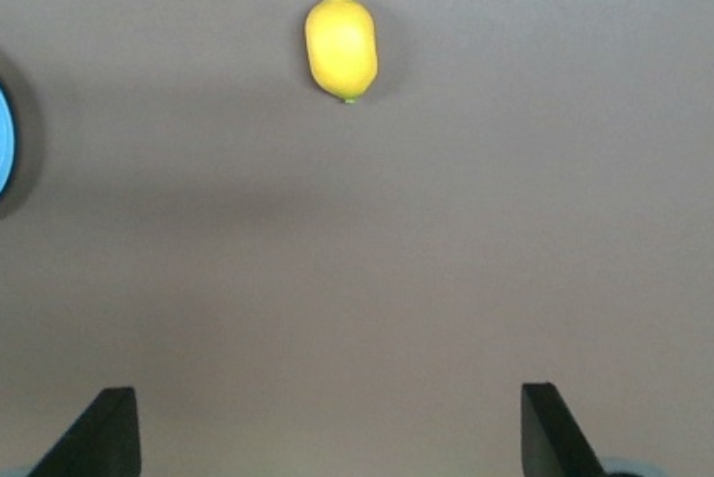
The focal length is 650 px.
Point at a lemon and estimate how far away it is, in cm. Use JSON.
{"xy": [341, 48], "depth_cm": 52.4}
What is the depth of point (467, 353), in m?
0.642
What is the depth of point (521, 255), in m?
0.620
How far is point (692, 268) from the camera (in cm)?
62.2
